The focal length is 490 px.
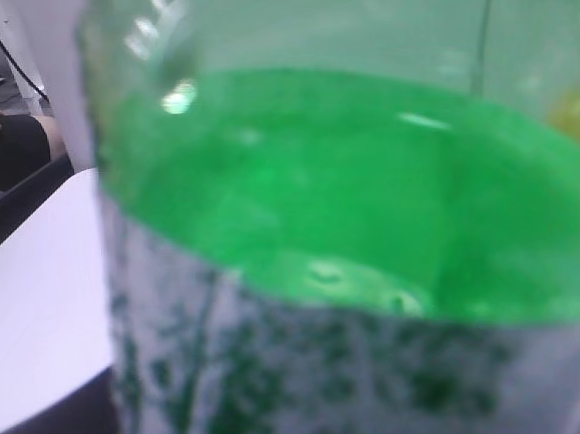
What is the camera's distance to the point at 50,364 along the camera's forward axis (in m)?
0.25

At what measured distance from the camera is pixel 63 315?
28.6cm

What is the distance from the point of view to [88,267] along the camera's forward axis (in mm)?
326

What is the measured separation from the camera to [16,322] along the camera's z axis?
0.28 m

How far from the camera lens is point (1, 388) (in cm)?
24.3

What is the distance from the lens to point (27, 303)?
296 mm
